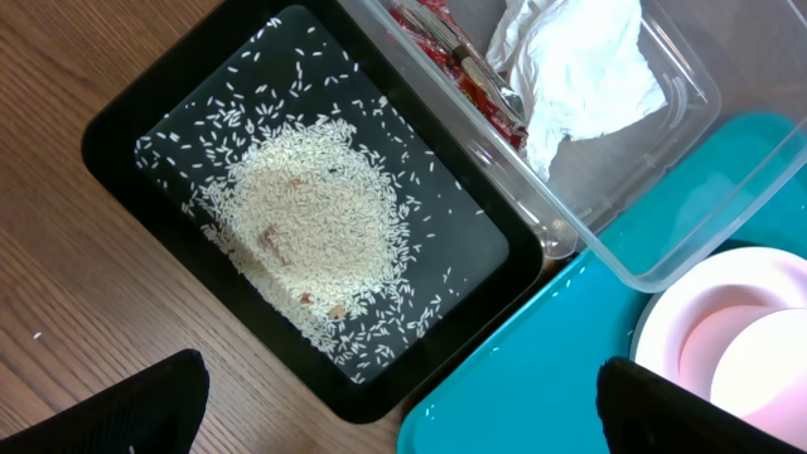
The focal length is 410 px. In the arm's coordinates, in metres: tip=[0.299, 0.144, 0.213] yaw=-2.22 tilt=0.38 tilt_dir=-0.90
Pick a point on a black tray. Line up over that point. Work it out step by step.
Black tray: pixel (158, 92)
Spot straight below the gripper: (375, 247)
Offset right in the image ≈ -0.147 m
Offset up in the image ≈ 0.108 m
Image right, in the arm's axes = (cos(yaw), sin(yaw)) = (cos(-2.22), sin(-2.22)) = (-0.605, -0.797)
Image up, in the arm's axes = (-sin(yaw), cos(yaw)) = (0.797, -0.605)
Move = offset right · image right + offset up · image up = -0.147 · (-0.605, -0.797) + 0.108 · (0.797, -0.605) = (0.175, 0.052) m
Target = tip + move = (0.299, 0.144) + (0.175, 0.052) = (0.474, 0.196) m
Length of the move = √(0.175² + 0.052²) = 0.183 m
Lined up before the move (within 0.02 m)? 0.183 ≥ 0.02, so no
